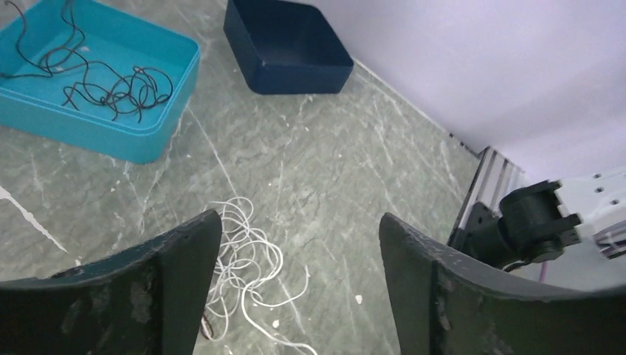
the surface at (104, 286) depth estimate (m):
0.066
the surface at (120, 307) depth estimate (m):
0.071
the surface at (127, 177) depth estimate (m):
0.358
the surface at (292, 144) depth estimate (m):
0.479
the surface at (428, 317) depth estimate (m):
0.086
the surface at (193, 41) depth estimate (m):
0.435
